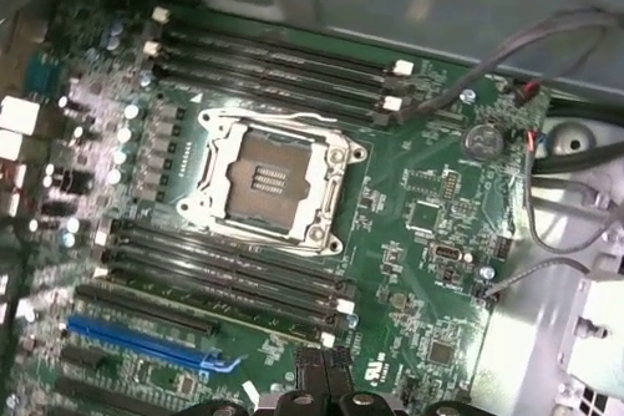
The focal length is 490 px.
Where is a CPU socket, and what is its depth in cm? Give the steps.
Pixel: (273, 172)
Opposite edges: (205, 160), (339, 192)
Span in pixels = √((339 - 205)² + (192 - 160)²) = 138 px
Actual span ≈ 8.3 cm
Distance from the camera = focal length × actual span / span in pixels = 490 × 8.3 / 138 = 29.5 cm
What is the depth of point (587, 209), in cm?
28.8
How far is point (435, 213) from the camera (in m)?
0.284
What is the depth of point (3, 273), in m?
0.299
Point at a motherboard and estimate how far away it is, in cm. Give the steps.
Pixel: (239, 204)
Opposite edges: (25, 223), (496, 303)
Span in pixels = √((496 - 25)² + (303 - 223)²) = 478 px
Actual span ≈ 28.8 cm
Distance from the camera = focal length × actual span / span in pixels = 490 × 28.8 / 478 = 29.5 cm
